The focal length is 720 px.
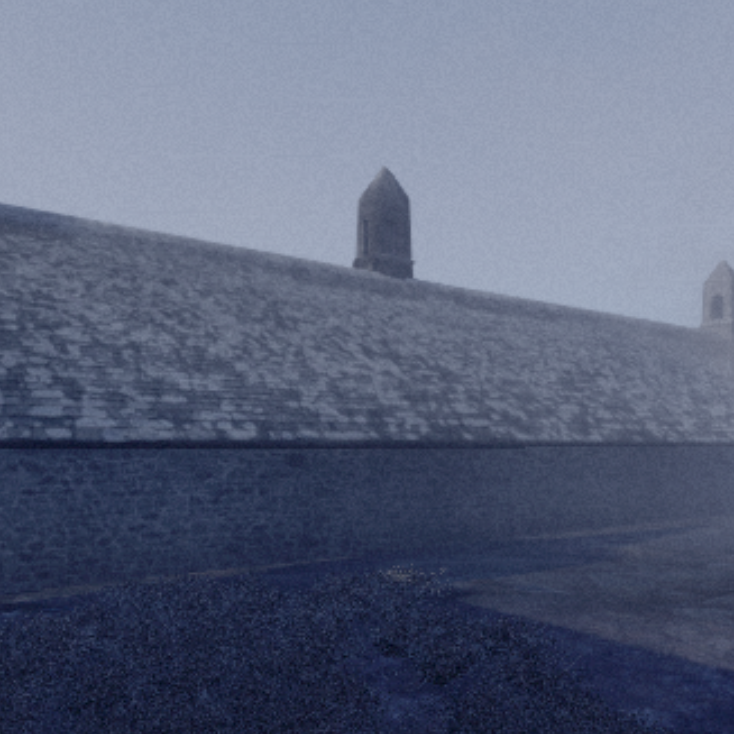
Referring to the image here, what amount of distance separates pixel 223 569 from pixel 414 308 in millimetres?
13232

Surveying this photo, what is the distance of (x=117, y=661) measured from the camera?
737cm

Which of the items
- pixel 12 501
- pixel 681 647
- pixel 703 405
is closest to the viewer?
pixel 681 647

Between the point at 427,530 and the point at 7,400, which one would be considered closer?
the point at 7,400

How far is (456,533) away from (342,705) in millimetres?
13787

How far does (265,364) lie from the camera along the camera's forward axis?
1910cm

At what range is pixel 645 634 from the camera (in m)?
9.79

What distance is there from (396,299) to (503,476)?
841 centimetres

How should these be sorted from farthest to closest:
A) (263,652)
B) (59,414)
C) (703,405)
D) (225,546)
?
(703,405) > (225,546) > (59,414) > (263,652)

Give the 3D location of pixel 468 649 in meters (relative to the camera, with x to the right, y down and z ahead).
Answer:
(1.25, 3.50, 8.42)

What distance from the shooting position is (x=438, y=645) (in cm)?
828

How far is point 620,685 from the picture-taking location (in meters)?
7.63

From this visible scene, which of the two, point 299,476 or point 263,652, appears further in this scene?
point 299,476

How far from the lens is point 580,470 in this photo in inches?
892

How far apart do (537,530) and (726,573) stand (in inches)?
289

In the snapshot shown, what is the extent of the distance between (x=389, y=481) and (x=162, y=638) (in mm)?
9792

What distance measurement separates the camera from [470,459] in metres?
20.1

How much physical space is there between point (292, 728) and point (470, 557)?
39.6ft

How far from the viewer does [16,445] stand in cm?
1387

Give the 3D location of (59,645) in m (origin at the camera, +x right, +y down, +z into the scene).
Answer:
(-3.70, 3.41, 8.70)

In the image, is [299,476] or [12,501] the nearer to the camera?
[12,501]

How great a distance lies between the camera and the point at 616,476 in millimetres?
23645

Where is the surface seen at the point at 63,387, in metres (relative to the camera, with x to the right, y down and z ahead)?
(-6.23, 0.52, 15.52)
